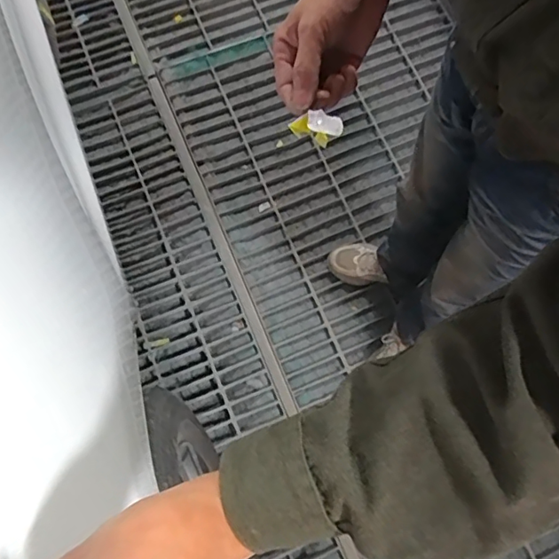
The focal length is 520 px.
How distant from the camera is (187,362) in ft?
4.394

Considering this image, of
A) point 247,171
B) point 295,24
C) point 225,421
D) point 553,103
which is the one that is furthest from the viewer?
point 247,171

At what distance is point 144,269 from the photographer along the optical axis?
1.411 m

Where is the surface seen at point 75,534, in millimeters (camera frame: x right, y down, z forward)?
(-139, 174, 356)

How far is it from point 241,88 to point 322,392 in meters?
0.904

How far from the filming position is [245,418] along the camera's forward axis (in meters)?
1.310

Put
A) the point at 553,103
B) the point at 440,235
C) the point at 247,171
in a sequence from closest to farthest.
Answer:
the point at 553,103, the point at 440,235, the point at 247,171

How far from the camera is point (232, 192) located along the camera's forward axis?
1.454 m

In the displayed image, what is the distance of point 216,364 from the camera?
1333 millimetres

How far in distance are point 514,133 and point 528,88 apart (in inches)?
4.58

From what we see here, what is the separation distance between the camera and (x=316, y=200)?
1.462m

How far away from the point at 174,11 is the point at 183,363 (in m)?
1.084

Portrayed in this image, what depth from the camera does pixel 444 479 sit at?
27.4cm

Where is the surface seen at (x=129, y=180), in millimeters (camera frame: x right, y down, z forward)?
(-421, -277, 1463)

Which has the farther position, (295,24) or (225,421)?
(225,421)

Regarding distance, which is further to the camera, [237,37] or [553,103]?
[237,37]

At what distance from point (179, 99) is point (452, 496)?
144.3 cm

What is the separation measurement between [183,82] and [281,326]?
771 millimetres

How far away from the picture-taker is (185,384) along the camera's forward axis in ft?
4.383

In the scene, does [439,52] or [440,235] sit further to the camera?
[439,52]

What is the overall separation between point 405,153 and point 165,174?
2.254ft

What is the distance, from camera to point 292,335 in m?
1.360

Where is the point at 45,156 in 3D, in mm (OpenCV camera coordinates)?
(-376, -197, 840)
